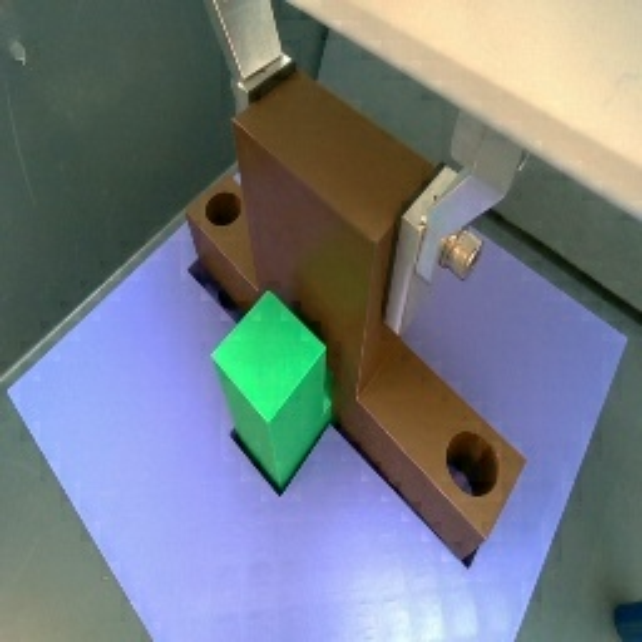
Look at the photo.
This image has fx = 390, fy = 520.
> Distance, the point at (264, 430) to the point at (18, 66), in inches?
8.6
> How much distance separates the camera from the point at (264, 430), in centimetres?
13.6
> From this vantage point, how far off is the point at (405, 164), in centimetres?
11.6
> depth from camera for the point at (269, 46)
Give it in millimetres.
134
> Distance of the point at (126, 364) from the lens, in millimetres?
201
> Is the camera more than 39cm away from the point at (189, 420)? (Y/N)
N
